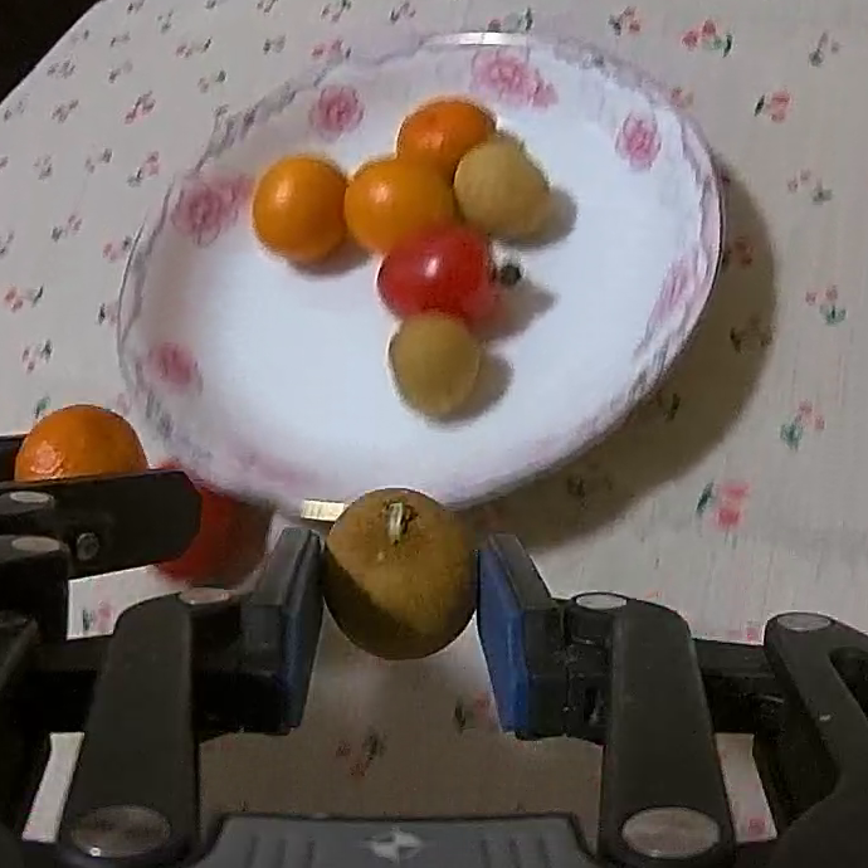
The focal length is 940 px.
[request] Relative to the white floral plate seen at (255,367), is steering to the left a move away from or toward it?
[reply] Toward
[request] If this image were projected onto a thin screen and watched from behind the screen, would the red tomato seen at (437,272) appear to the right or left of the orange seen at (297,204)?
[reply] Left
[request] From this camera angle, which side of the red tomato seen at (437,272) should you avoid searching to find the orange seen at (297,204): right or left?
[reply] Right
